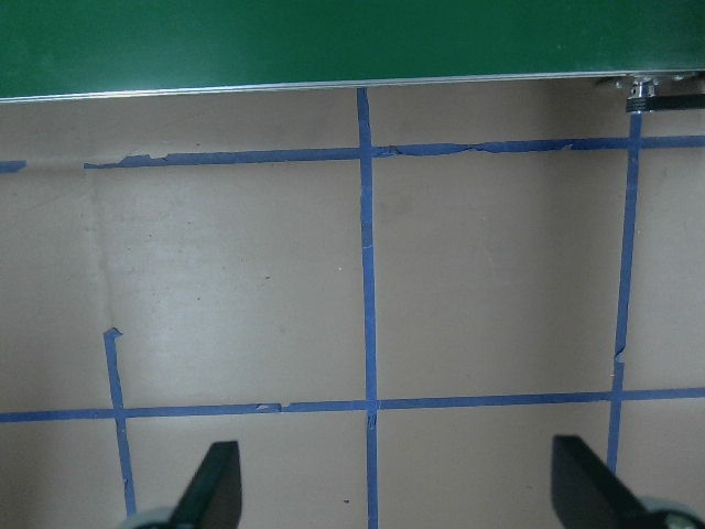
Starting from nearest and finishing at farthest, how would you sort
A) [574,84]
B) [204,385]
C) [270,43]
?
[270,43] < [574,84] < [204,385]

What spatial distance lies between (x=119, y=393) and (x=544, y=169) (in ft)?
1.489

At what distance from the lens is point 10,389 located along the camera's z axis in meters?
0.494

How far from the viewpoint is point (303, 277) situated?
474mm

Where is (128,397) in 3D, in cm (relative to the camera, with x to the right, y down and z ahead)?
(-22.3, 13.0, 49.6)

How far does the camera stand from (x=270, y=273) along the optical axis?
0.474m

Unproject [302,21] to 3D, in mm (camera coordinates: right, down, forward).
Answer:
(-39, -173, 364)

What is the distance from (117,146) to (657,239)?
0.497 metres

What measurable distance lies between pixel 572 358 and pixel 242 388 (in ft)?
1.050

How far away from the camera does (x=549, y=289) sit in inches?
18.83

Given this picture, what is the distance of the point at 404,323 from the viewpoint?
48.4 cm

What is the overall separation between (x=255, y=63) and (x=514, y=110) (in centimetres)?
22.7

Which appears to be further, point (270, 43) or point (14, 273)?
point (14, 273)

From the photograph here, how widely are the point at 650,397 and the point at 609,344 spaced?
7.2cm

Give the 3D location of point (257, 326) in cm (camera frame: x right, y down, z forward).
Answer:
(-9.5, 6.0, 48.3)

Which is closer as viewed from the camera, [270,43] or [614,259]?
[270,43]

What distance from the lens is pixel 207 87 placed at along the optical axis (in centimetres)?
37.0

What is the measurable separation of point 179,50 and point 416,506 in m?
0.470

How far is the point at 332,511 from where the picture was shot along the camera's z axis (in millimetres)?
521

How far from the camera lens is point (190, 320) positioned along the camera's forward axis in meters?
0.482

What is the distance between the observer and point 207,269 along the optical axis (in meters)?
0.472

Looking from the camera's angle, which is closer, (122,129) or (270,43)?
(270,43)

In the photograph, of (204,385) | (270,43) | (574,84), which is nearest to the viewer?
(270,43)
